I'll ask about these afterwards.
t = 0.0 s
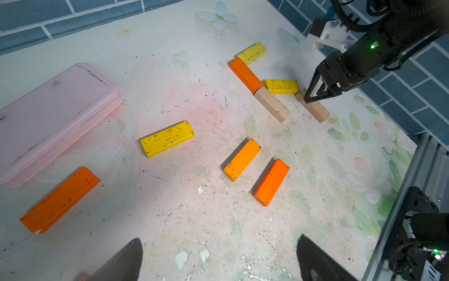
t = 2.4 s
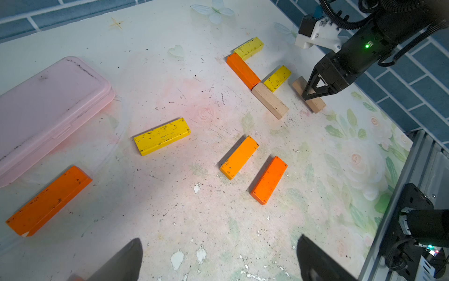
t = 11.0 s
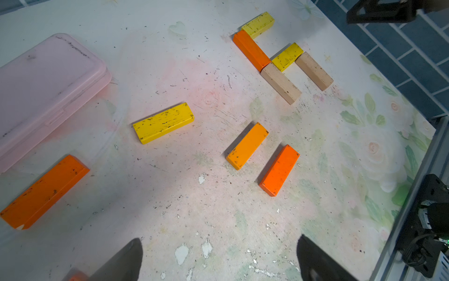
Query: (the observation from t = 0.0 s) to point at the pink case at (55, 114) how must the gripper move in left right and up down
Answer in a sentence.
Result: Shift 24.4 centimeters left and 2.6 centimeters up.
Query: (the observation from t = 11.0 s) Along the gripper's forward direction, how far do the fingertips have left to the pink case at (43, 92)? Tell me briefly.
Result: 15.2 centimeters or so.
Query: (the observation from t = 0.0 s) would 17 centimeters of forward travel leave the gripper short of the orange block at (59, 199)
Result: no
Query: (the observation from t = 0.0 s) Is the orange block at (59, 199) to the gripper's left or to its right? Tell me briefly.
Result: Left, that's it.
